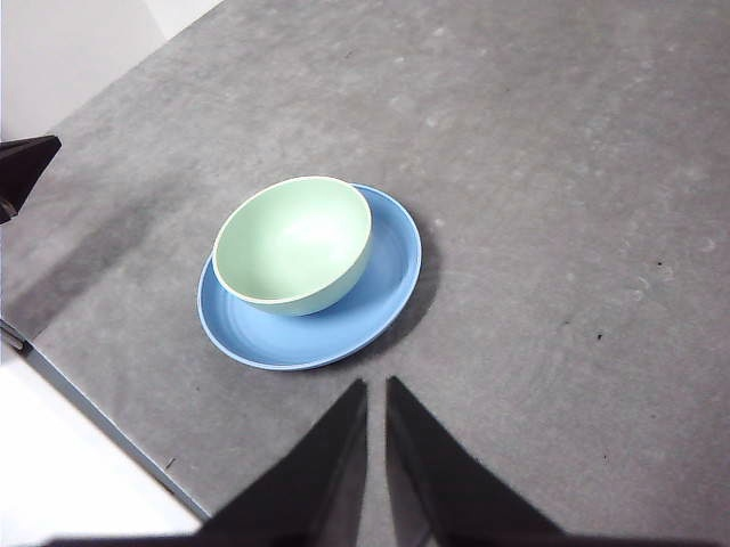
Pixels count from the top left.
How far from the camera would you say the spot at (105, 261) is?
0.537 m.

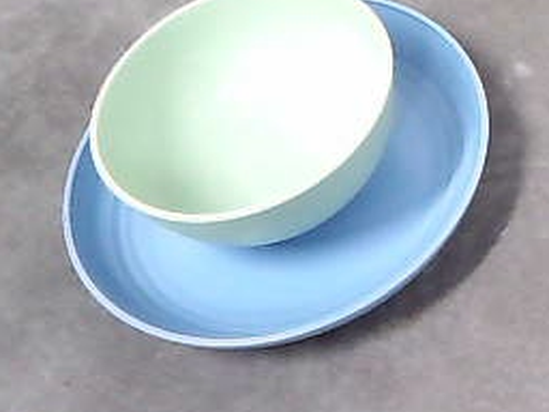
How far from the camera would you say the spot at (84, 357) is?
0.441 m.

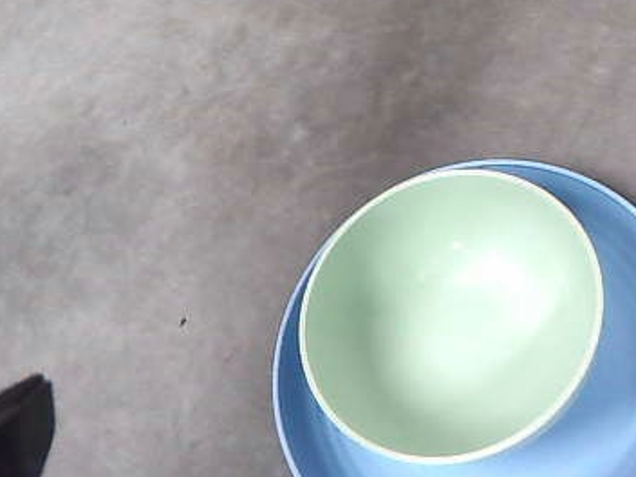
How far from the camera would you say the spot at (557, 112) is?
0.437 m.

